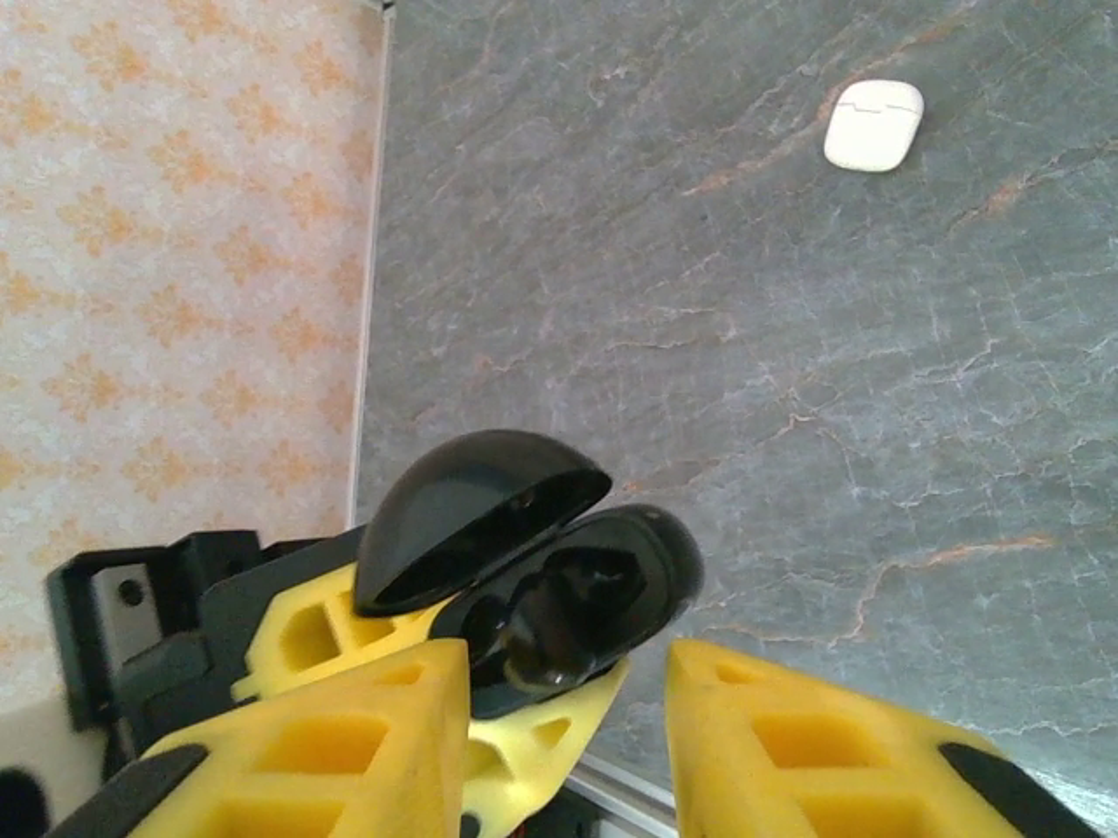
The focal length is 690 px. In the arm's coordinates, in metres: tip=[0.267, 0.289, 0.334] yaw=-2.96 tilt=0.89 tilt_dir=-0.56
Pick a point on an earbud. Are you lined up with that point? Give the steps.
Earbud: pixel (556, 638)
Spot straight below the gripper: (615, 655)
Error right in the image ≈ -0.008 m
Error up in the image ≈ 0.002 m
Image right, in the arm's axes = (cos(yaw), sin(yaw)) = (cos(-2.96), sin(-2.96)) = (-0.984, -0.181)
Image up, in the arm's axes = (-sin(yaw), cos(yaw)) = (0.181, -0.984)
Move = error right * image right + error up * image up = -0.008 * (-0.984, -0.181) + 0.002 * (0.181, -0.984) = (0.008, -0.001) m
Target = tip + move = (0.267, 0.289) + (0.008, -0.001) = (0.275, 0.288) m
Distance to move = sqrt(0.008^2 + (-0.001)^2) = 0.008 m
Lined up (within 0.02 m)? 0.008 < 0.02, so yes
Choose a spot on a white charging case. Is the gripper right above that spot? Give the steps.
White charging case: pixel (874, 126)
Spot straight below the gripper: (615, 655)
Error right in the image ≈ -0.044 m (as if seen from straight overhead; perspective puts the point's pixel right of the landing spot)
Error up in the image ≈ 0.211 m
Image right, in the arm's axes = (cos(yaw), sin(yaw)) = (cos(-2.96), sin(-2.96)) = (-0.984, -0.181)
Image up, in the arm's axes = (-sin(yaw), cos(yaw)) = (0.181, -0.984)
Move = error right * image right + error up * image up = -0.044 * (-0.984, -0.181) + 0.211 * (0.181, -0.984) = (0.081, -0.200) m
Target = tip + move = (0.267, 0.289) + (0.081, -0.200) = (0.348, 0.089) m
Distance to move = sqrt(0.081^2 + (-0.200)^2) = 0.216 m
Lined up (within 0.02 m)? 0.216 >= 0.02, so no
